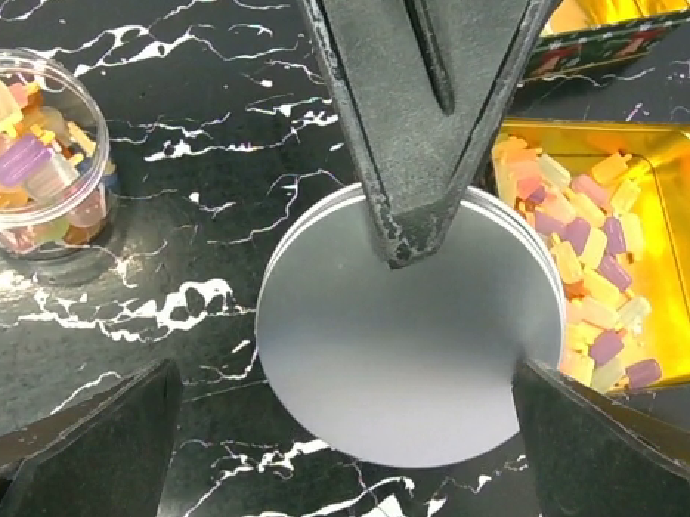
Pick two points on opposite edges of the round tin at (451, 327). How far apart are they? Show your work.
Actual span ≈ 8.2 cm
Opposite edges: (256, 322), (563, 330)
Span in pixels = √((563 - 256)² + (330 - 322)²) = 307 px
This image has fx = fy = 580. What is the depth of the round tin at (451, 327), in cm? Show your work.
Depth = focal length × actual span / span in pixels = 580 × 8.2 / 307 = 15.5 cm
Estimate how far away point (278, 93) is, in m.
0.366
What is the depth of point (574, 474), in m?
0.111
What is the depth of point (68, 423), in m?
0.101
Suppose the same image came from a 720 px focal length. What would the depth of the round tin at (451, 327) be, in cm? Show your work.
Depth = focal length × actual span / span in pixels = 720 × 8.2 / 307 = 19.2 cm
